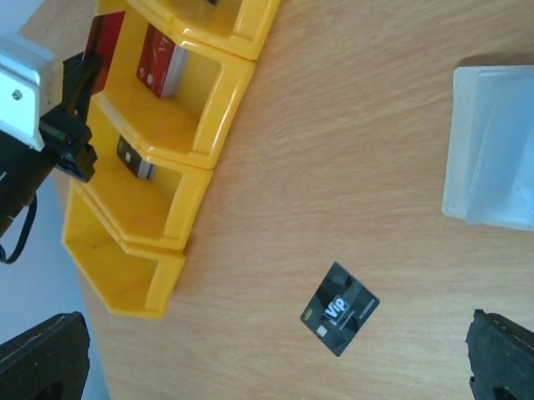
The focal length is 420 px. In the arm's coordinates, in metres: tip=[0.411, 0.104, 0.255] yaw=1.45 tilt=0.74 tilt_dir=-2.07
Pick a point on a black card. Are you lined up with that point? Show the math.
Black card: at (342, 307)
Spot straight below the gripper: (505, 189)
Gap right in the picture ≈ -0.127 m
Gap up in the picture ≈ -0.131 m
Picture right, in the arm's axes = (cos(yaw), sin(yaw)) = (cos(1.45), sin(1.45)) = (0.121, 0.993)
Picture up, in the arm's axes = (-sin(yaw), cos(yaw)) = (-0.993, 0.121)
Move = gap right × picture right + gap up × picture up = -0.127 × (0.121, 0.993) + (-0.131) × (-0.993, 0.121) = (0.115, -0.142) m
Target = tip + move = (0.411, 0.104) + (0.115, -0.142) = (0.526, -0.038) m
Length of the move = √(0.115² + (-0.142)²) = 0.183 m
Lined up (within 0.02 m)? 0.183 ≥ 0.02, so no
